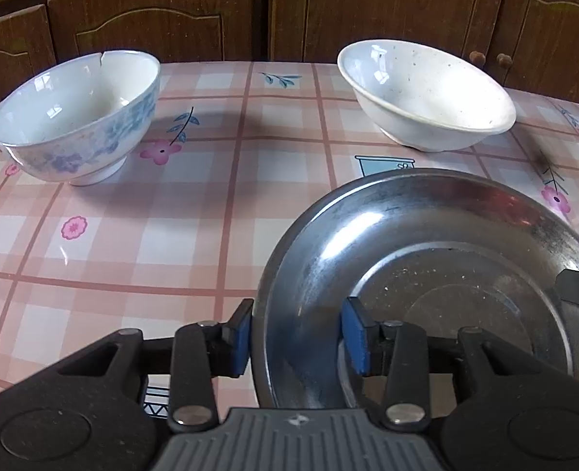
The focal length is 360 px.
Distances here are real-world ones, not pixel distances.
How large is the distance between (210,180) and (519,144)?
0.964 ft

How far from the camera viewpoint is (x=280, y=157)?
25.8 cm

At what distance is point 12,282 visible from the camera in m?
0.175

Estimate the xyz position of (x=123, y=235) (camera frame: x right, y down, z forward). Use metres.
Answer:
(-0.102, 0.001, 0.206)

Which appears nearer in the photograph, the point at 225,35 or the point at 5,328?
the point at 5,328

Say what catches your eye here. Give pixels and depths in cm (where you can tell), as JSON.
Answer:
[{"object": "floral bowl", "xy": [76, 121]}, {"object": "checked table", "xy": [157, 233], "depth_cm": 20.8}, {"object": "white bowl", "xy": [428, 102], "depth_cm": 30.7}, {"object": "wide steel plate", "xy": [448, 243], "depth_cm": 19.1}]

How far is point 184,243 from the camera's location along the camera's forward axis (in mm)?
204

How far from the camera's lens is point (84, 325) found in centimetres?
16.6

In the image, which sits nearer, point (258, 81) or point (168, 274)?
point (168, 274)

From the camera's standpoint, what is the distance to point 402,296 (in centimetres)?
17.6

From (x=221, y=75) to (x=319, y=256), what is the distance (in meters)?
0.258

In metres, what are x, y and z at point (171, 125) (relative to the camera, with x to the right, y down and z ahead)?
(-0.099, -0.092, 0.282)

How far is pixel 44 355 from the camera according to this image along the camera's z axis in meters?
0.152

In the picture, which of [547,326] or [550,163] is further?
[550,163]

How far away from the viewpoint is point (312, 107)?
1.006 feet

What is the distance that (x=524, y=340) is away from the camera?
6.21 inches

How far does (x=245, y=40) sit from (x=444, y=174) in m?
0.462

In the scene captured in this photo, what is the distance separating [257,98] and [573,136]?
37.6 cm
